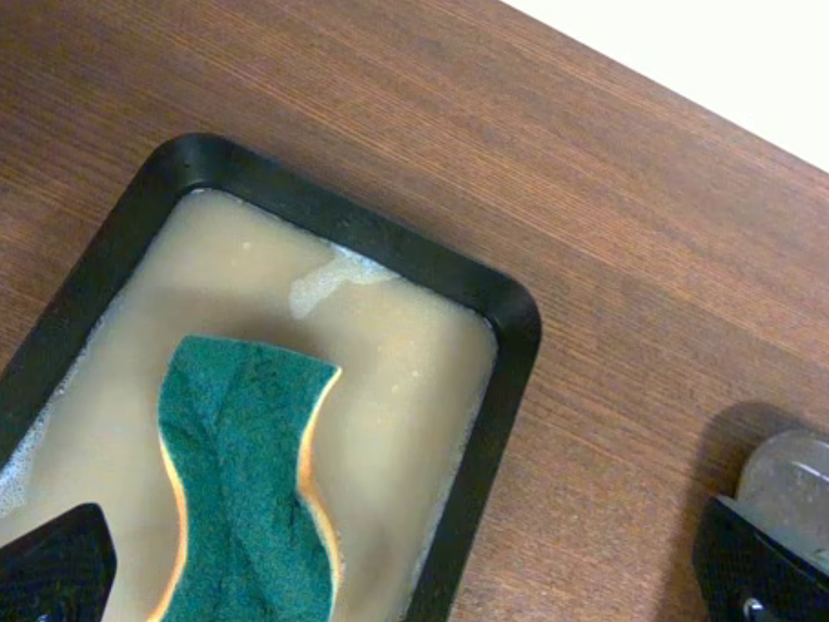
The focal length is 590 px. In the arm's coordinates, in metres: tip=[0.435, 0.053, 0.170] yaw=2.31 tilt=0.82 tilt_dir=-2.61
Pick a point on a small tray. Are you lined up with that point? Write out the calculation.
Small tray: at (398, 387)
Going straight down, the gripper lands at: (319, 532)
Gap right in the picture ≈ 0.036 m
Gap up in the picture ≈ 0.066 m
Picture right, in the arm's axes = (cos(yaw), sin(yaw)) = (cos(2.31), sin(2.31)) = (-0.674, 0.739)
Picture up, in the arm's axes = (-sin(yaw), cos(yaw)) = (-0.739, -0.674)
Move = gap right × picture right + gap up × picture up = 0.036 × (-0.674, 0.739) + 0.066 × (-0.739, -0.674) = (-0.073, -0.018) m
Goal = tip + move = (0.435, 0.053) + (-0.073, -0.018) = (0.362, 0.035) m
Distance to move = √((-0.073)² + (-0.018)²) = 0.075 m
Lined up (within 0.02 m)? 0.075 ≥ 0.02, so no
